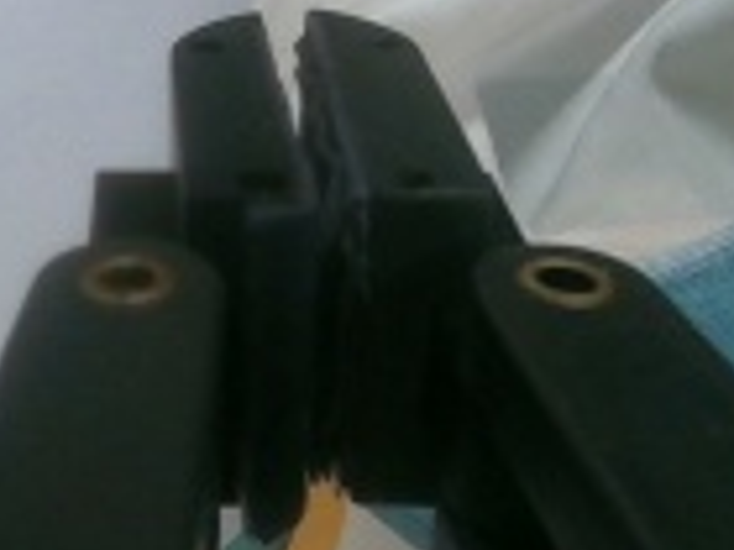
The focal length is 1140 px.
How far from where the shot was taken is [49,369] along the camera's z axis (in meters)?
0.069

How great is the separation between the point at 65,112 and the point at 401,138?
0.201 meters

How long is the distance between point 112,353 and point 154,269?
11 mm

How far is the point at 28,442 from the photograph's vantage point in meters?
0.064

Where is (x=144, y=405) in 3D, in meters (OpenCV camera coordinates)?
(-0.014, 0.008, 0.068)

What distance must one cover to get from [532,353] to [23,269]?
0.197 metres

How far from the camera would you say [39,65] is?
11.15 inches

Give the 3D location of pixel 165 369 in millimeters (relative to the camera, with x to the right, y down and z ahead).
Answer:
(-13, 6, 71)

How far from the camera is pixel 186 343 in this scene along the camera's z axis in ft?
0.242

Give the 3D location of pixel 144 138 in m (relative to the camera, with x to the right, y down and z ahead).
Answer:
(-0.056, -0.034, 0.280)

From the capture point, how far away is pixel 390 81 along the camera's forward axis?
0.105m

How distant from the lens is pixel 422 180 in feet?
0.297

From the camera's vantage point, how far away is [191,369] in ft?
0.234

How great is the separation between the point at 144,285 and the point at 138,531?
1.01 inches

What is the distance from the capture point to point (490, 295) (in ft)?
0.266

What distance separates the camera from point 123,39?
0.970 feet
